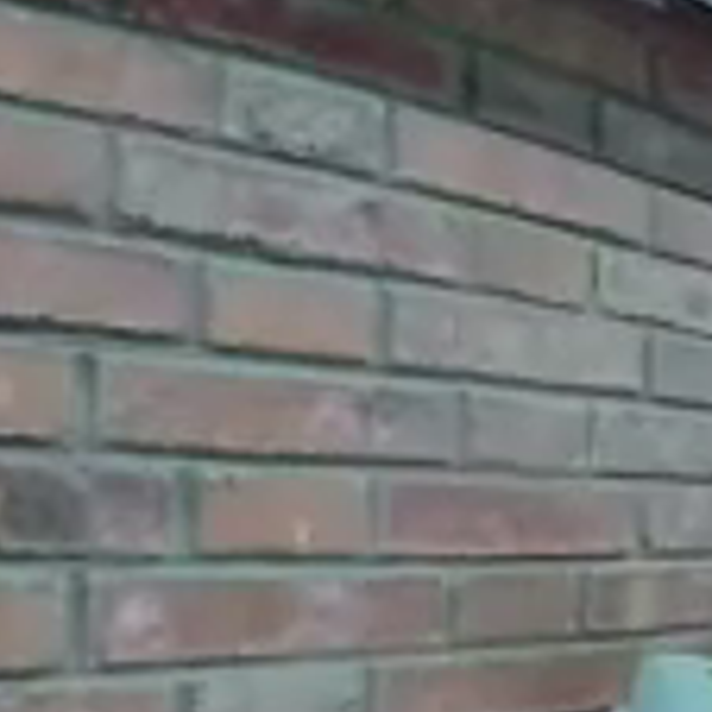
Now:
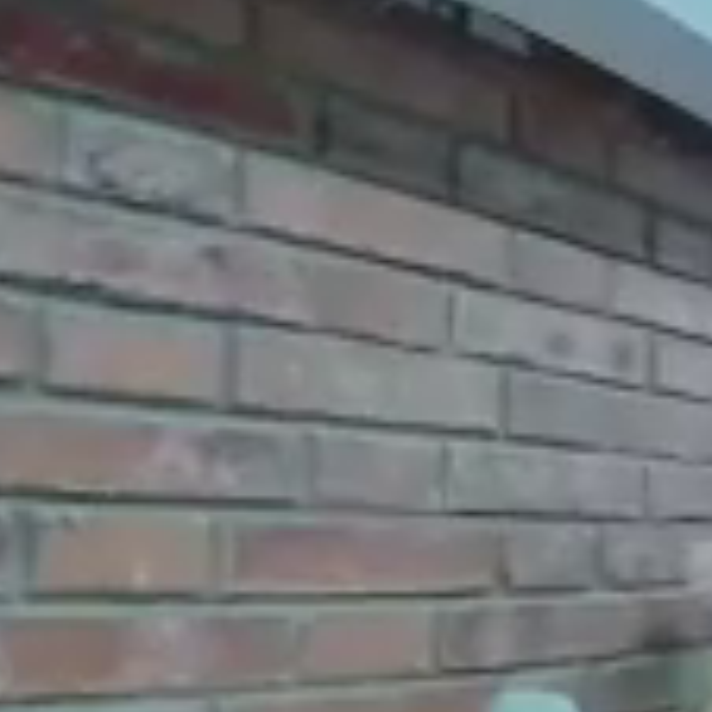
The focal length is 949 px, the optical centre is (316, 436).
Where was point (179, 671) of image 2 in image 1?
[338, 632]
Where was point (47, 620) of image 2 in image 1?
[208, 581]
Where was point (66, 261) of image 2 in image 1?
[224, 215]
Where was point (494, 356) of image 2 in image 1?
[637, 315]
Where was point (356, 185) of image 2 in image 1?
[503, 141]
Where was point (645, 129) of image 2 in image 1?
out of view
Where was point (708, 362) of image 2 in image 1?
out of view
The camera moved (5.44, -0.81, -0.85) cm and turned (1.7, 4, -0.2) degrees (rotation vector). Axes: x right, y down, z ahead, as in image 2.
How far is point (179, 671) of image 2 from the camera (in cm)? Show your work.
Match in image 1: (338, 632)
Lens distortion: small
Without the rotation = (338, 632) rotated by (-1.7, -4, 0.2) degrees = (271, 662)
Shift in x = 271 − 179 = 92 px
Pixels from centre = 271 − 316 = -45 px
Depth = (focal length × move right − pixels from centre × move ahead) ÷ shift = (949 × 5.44 − (-45) × (-0.85)) ÷ 92 = (5162.56 − 38.25) ÷ 92 = 5124.31 ÷ 92 = 55.7 cm
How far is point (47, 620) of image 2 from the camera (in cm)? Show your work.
Match in image 1: (208, 581)
Lens distortion: too large to triangulate
Depth by eye ≈ 51.0 cm
